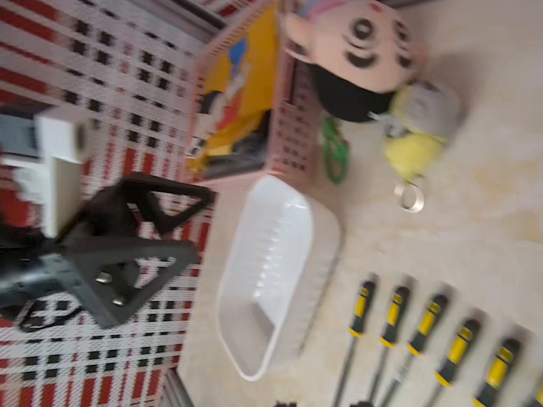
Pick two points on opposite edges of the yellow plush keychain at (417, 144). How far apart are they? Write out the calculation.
Actual span ≈ 5.6 cm
Opposite edges: (385, 131), (440, 154)
Span in pixels = √((440 - 385)² + (154 - 131)²) = 60 px
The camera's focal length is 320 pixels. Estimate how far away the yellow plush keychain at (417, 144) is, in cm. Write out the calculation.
Distance from the camera = focal length · actual span / span in pixels = 320 · 5.6 / 60 = 29.9 cm
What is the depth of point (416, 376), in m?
0.321
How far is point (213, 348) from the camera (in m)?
0.654
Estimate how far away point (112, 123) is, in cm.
61.5
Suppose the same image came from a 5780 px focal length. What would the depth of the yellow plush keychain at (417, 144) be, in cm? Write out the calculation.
Distance from the camera = focal length · actual span / span in pixels = 5780 · 5.6 / 60 = 539.5 cm
